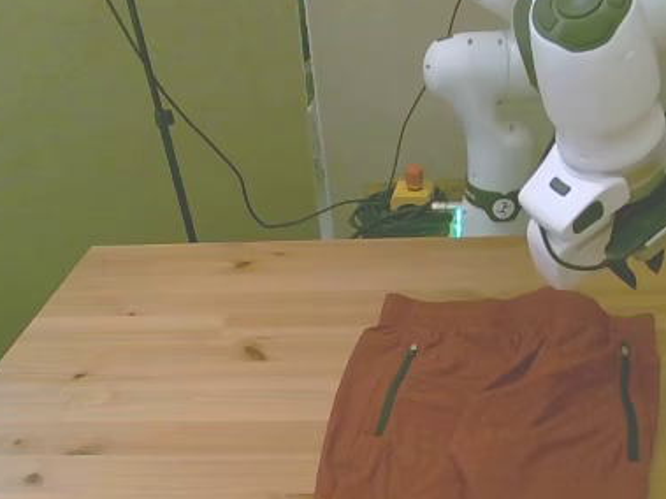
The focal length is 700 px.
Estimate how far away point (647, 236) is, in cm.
68.2
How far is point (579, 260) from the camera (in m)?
0.63
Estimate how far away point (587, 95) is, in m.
0.49
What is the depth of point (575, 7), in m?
0.47
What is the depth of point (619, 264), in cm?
67.9
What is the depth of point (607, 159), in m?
0.54
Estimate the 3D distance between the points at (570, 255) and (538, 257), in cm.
2.8
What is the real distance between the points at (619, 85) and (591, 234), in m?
0.17
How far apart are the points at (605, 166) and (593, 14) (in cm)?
12.3
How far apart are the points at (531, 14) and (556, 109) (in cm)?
7.0
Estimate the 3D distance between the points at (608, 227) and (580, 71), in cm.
18.4
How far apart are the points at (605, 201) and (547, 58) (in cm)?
13.6
